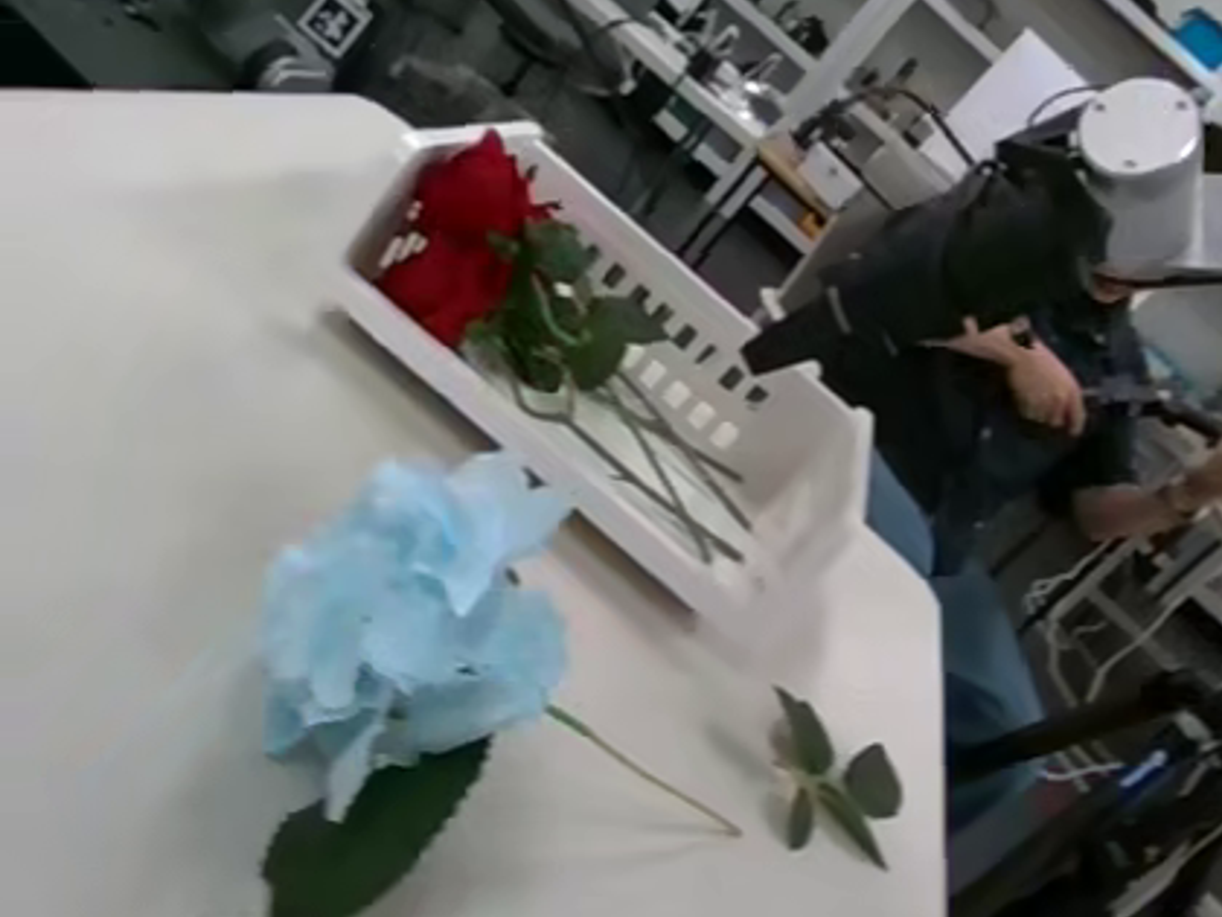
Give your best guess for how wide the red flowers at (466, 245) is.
8.3 centimetres.
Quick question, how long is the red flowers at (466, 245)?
12.2 centimetres.
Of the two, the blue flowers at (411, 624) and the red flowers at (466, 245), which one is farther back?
The red flowers.
